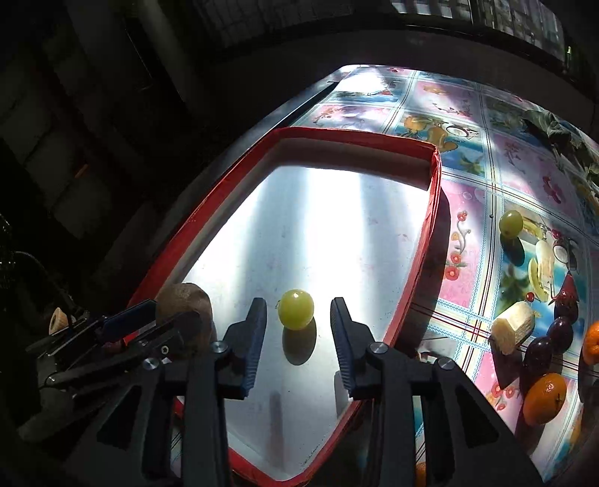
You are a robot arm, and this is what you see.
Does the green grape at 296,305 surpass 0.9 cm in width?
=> yes
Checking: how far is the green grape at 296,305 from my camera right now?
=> 13.6 cm
